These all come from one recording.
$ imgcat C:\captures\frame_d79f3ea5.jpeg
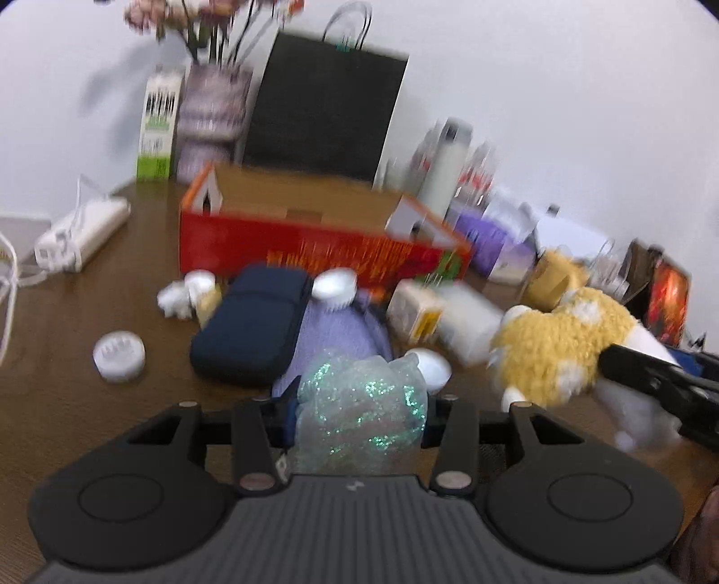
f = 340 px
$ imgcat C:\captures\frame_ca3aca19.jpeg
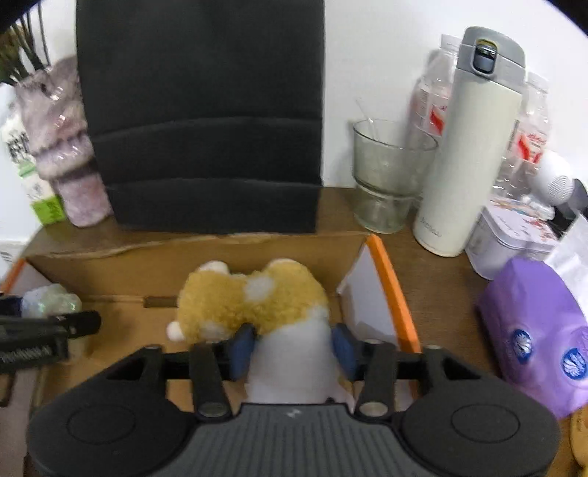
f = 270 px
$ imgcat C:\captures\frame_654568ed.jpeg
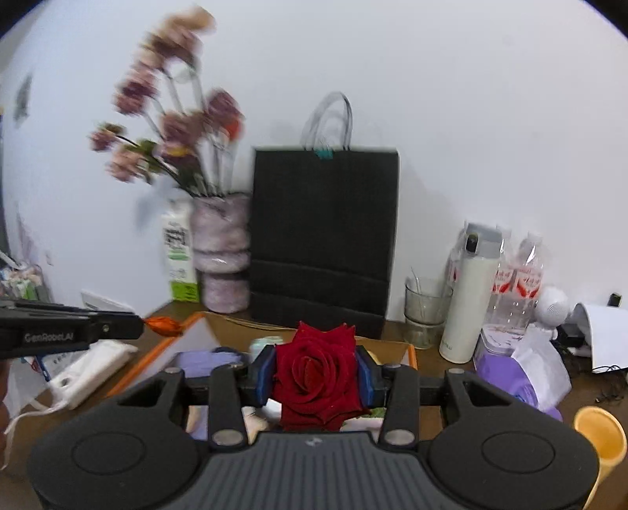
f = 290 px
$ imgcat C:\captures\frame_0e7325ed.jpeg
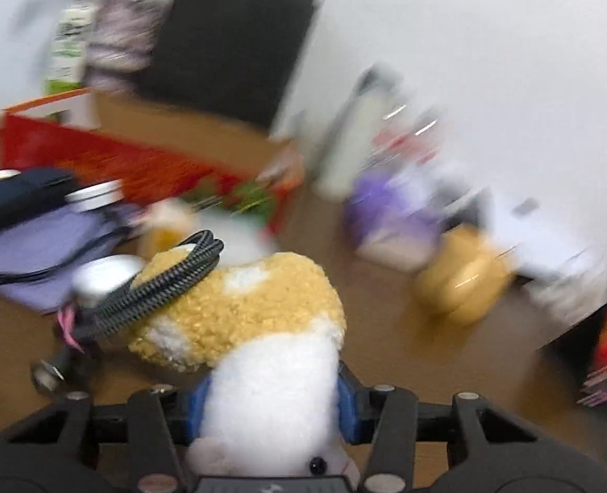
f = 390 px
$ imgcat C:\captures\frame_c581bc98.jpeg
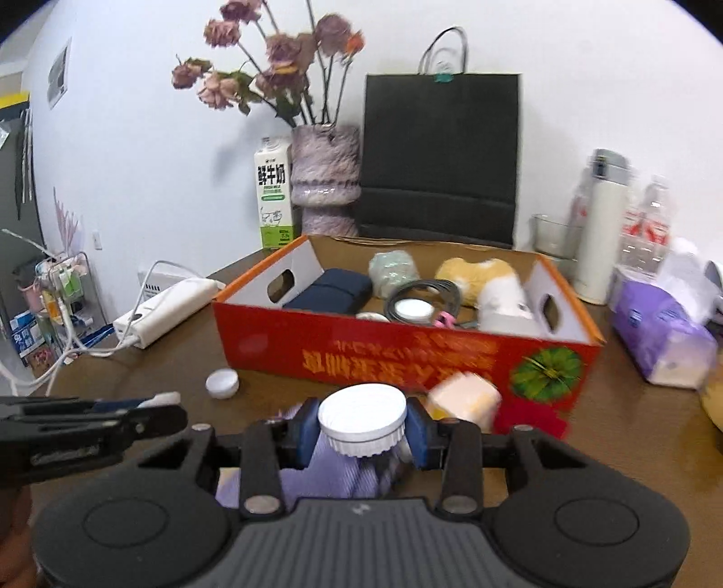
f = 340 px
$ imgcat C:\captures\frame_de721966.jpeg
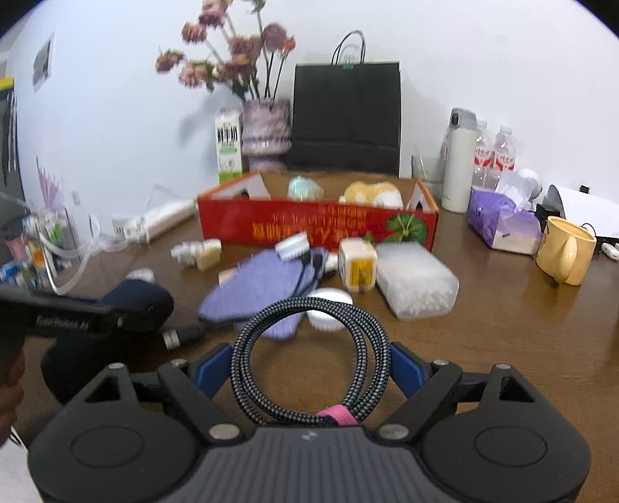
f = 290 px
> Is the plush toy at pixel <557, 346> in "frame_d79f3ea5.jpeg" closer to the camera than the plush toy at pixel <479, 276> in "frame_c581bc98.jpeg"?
Yes.
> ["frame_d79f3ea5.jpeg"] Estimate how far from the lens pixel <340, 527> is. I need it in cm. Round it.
5
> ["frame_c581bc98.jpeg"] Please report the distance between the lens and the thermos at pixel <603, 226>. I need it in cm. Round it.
37
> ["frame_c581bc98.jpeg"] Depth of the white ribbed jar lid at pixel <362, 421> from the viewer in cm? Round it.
11
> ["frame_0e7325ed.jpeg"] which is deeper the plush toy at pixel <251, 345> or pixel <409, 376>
pixel <409, 376>
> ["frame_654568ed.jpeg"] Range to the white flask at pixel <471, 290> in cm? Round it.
39
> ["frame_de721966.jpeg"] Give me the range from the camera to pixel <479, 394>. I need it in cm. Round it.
8
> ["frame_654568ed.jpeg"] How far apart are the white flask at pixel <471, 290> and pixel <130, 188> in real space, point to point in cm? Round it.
88
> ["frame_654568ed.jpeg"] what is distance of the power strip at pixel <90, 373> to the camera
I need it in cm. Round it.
33
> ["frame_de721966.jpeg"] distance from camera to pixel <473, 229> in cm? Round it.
47
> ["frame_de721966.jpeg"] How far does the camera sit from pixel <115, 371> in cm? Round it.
7
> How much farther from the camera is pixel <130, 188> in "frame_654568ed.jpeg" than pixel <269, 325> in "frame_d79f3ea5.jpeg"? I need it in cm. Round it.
46
